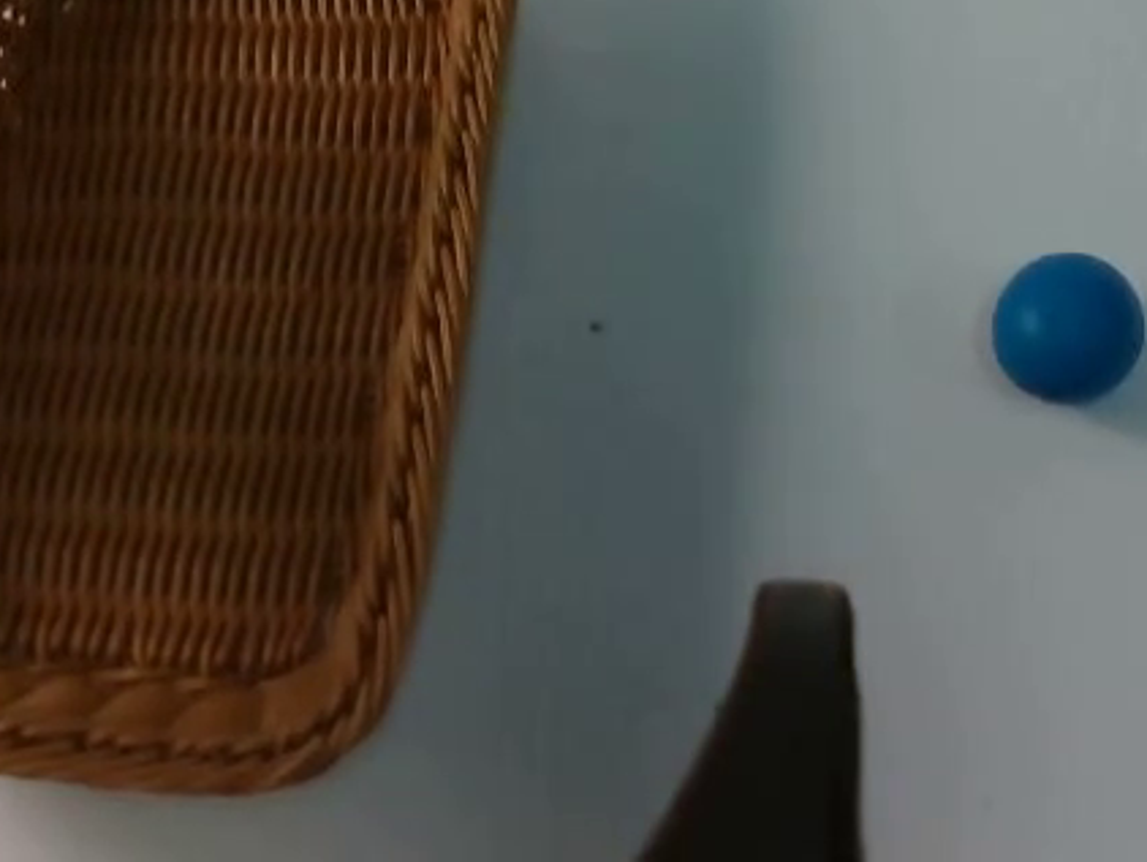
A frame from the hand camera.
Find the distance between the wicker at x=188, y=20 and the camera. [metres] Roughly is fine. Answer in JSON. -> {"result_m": 0.56}
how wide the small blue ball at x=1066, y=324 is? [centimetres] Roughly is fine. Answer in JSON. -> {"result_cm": 4}
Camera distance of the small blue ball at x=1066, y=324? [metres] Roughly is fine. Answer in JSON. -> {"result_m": 0.47}
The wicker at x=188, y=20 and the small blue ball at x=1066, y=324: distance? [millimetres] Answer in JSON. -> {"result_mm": 309}
